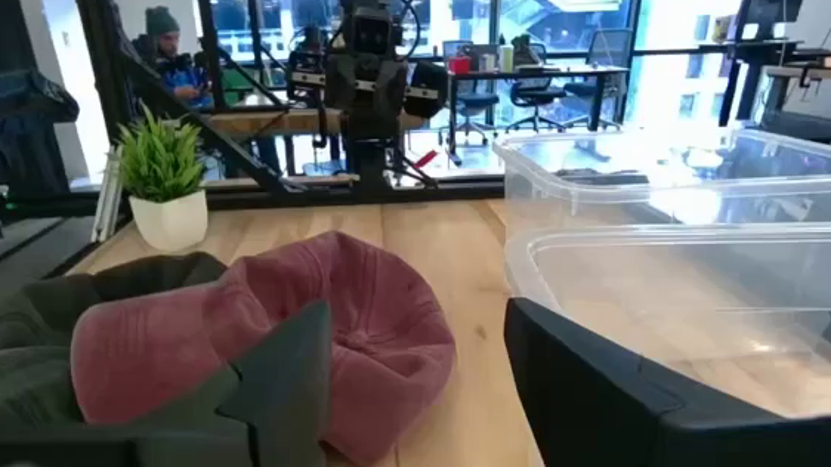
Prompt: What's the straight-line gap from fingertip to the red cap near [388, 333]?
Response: The gap is 244mm.

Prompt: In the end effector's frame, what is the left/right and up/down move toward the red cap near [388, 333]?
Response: Shift 6mm left and 127mm down.

